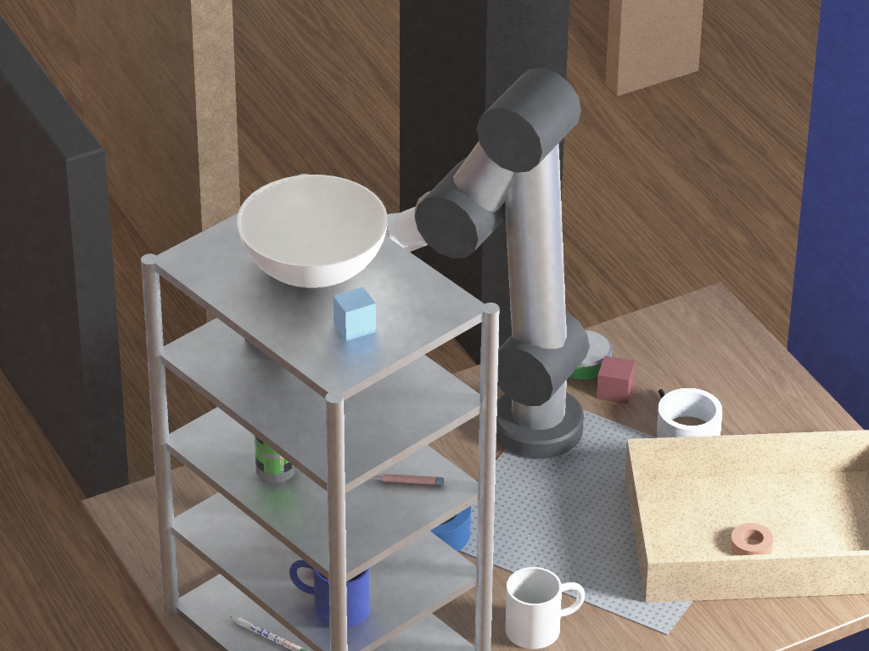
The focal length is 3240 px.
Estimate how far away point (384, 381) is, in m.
4.159
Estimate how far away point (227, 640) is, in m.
4.436
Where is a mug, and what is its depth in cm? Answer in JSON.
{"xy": [536, 607], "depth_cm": 439.6}
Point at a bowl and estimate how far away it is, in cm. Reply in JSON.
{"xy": [312, 229], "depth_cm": 413.6}
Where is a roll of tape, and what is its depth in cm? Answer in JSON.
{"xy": [754, 534], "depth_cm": 460.5}
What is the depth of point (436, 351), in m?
6.149
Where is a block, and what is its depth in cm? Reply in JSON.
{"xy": [355, 314], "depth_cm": 396.3}
